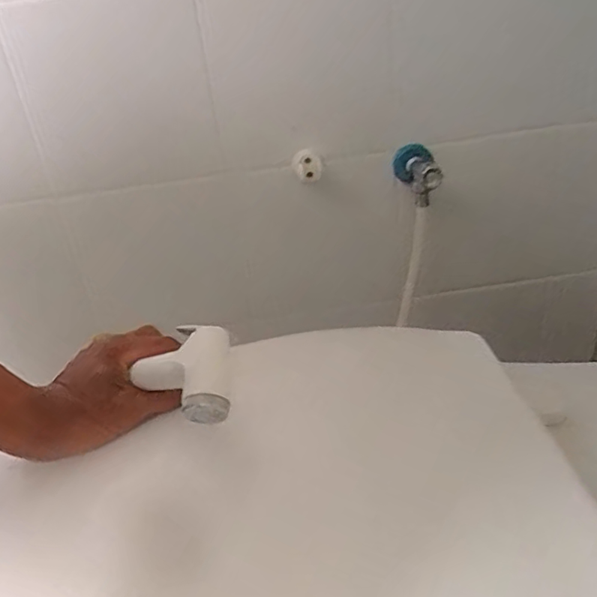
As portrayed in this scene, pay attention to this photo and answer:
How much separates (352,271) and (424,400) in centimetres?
31.0

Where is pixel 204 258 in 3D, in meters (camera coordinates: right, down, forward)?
(-0.140, -0.060, 0.819)

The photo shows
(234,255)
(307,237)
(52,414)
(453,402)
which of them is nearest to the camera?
(52,414)

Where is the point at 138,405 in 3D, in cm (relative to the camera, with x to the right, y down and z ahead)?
(-11.9, 7.9, 40.9)

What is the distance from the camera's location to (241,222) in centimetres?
76.3

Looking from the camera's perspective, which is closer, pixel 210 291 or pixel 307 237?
pixel 307 237

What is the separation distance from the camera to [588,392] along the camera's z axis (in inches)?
18.92

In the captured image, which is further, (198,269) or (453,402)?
(198,269)

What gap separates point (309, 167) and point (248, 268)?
208 millimetres

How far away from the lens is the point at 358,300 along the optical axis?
2.460 ft

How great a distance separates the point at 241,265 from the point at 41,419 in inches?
18.16

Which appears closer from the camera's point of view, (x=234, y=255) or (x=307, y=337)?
(x=307, y=337)

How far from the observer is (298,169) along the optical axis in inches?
25.75

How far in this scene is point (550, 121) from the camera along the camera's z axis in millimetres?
659

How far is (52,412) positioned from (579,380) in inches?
17.18

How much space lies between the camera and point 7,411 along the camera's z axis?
14.09 inches

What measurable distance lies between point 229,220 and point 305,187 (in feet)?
0.48

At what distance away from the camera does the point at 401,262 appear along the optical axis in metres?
0.68

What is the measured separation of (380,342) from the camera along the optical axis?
0.50 m

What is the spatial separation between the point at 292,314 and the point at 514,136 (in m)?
0.38

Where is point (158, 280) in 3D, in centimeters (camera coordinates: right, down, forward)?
(-21.8, -2.9, 86.1)

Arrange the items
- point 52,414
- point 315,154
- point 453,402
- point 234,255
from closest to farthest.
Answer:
point 52,414 < point 453,402 < point 315,154 < point 234,255

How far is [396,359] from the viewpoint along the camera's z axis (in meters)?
0.48
